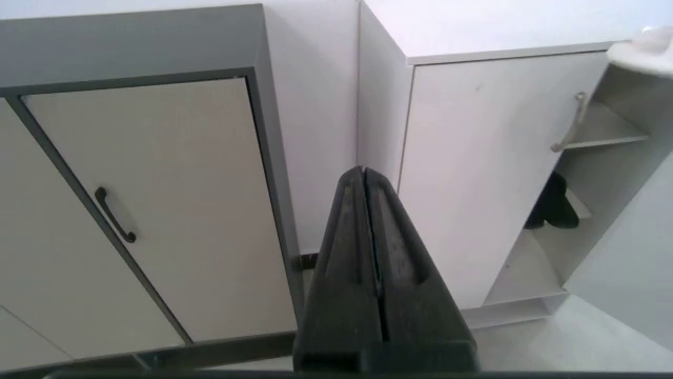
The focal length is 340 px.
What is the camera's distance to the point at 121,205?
50.0 cm

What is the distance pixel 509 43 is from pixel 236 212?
17.42 inches

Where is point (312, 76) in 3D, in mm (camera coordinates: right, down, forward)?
(-48, -240, 706)

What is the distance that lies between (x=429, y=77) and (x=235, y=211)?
0.341 metres

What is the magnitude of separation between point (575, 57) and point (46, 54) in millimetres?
676

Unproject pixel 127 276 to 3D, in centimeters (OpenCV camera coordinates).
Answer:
(-37.0, 14.7, 60.6)

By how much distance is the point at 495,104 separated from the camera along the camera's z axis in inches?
18.02

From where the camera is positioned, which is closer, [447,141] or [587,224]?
[447,141]

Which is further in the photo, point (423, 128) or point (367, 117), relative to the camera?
point (367, 117)

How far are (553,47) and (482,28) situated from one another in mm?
93

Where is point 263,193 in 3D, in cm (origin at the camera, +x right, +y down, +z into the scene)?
(-11.0, -0.1, 51.8)

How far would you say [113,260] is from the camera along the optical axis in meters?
0.573

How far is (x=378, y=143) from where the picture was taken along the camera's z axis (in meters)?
0.595

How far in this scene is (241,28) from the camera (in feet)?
1.618

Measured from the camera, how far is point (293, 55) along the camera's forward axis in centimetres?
67.3

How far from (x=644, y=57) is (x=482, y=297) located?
588 millimetres

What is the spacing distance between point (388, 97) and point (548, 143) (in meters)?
0.251

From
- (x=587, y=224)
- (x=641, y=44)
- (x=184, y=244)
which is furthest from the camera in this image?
(x=587, y=224)

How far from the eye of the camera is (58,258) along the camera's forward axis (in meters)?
0.553

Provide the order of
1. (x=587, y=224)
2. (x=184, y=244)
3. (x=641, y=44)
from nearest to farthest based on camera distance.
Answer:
(x=641, y=44), (x=184, y=244), (x=587, y=224)

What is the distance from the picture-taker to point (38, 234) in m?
0.513

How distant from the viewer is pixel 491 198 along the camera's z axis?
0.588m

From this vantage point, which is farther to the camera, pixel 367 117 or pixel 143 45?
pixel 367 117
